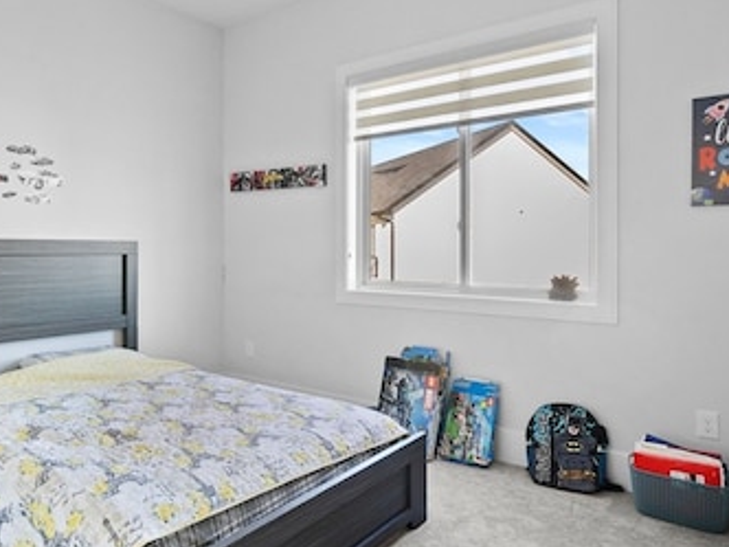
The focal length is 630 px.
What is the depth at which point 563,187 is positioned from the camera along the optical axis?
3591mm

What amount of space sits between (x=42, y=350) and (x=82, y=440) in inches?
58.9

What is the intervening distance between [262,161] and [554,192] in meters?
1.95

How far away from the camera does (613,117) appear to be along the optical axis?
10.6 feet

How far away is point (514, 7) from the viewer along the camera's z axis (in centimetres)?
346

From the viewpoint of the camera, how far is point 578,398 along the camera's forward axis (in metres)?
3.40

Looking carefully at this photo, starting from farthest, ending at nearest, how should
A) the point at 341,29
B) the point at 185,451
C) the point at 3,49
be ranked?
the point at 341,29 → the point at 3,49 → the point at 185,451

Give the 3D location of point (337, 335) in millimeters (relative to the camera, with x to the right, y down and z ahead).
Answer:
(-204, 398, 4140)

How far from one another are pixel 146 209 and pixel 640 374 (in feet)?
9.71

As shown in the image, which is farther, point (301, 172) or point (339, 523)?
point (301, 172)

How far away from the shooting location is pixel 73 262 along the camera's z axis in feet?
11.2

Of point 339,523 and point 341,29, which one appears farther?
point 341,29

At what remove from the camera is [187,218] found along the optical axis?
434 centimetres

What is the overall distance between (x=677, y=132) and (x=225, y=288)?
9.78 feet

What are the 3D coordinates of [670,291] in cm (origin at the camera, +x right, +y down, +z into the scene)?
(134, 7, 315)

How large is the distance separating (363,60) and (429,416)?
2.18m

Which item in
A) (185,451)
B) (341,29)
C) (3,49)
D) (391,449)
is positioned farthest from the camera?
(341,29)

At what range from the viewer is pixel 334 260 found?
4127 millimetres

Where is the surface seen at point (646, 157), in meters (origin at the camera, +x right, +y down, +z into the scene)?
(1.27, -0.55, 3.18)

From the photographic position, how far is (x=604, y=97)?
3.26m

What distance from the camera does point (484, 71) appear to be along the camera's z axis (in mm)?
3671

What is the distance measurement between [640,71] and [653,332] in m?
1.21

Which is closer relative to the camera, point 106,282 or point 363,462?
point 363,462
